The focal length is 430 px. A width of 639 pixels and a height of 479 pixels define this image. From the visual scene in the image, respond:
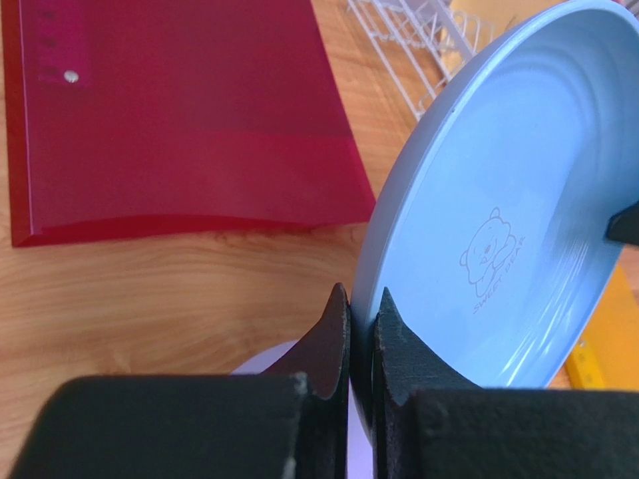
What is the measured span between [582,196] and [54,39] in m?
0.34

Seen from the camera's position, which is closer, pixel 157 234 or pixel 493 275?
pixel 493 275

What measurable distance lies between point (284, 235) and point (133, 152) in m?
0.12

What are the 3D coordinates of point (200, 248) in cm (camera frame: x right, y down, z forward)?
(-8.0, 0.6, 30.3)

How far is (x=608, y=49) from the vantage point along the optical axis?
15.5 centimetres

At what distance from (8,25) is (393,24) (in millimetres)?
422

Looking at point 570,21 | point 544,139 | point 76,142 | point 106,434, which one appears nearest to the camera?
point 106,434

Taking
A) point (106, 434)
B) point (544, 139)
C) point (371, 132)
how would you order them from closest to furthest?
1. point (106, 434)
2. point (544, 139)
3. point (371, 132)

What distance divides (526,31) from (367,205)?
0.818 feet

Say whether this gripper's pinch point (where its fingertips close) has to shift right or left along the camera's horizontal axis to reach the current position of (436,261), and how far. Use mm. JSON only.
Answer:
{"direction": "right", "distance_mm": 29}

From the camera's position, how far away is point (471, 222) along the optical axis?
0.17m

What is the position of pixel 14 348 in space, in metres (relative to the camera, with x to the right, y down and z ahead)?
(-0.152, 0.055, 0.233)

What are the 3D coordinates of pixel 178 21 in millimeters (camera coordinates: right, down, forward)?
(-112, -174, 359)

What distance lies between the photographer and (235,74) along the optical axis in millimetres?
363

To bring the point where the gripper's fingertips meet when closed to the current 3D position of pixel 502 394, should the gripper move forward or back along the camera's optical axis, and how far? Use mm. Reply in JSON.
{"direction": "back", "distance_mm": 116}

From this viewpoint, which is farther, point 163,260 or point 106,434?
point 163,260

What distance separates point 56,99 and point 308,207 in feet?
0.57

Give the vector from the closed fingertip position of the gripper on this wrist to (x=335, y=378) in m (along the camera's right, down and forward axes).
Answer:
(-0.013, 0.004, -0.074)

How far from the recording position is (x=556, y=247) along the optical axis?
8.12 inches

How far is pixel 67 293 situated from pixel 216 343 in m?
0.09

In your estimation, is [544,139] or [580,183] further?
[580,183]

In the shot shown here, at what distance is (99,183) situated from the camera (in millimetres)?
274

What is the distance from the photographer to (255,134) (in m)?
0.34

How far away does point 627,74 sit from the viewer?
16.7 cm

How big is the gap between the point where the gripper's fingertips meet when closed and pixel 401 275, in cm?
1.5

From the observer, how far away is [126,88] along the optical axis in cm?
31.0

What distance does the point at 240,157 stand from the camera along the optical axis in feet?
1.08
